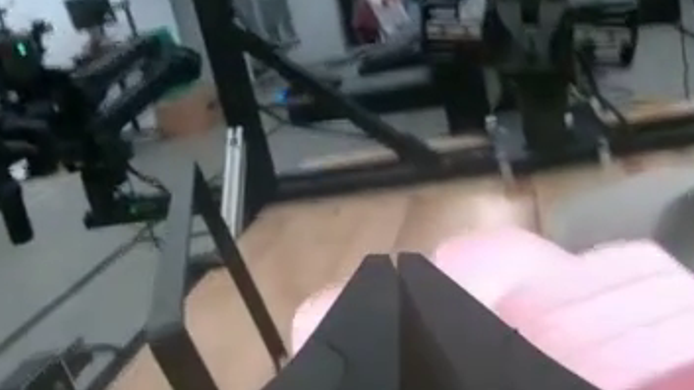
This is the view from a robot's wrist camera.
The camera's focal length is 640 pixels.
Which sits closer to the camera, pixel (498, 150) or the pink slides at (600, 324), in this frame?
the pink slides at (600, 324)
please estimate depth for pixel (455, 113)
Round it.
1.13 meters
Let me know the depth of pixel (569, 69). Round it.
0.57 meters
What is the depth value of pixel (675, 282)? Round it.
0.28 meters
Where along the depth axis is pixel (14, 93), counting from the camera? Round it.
0.80 meters
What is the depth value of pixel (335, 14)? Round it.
5.84 meters
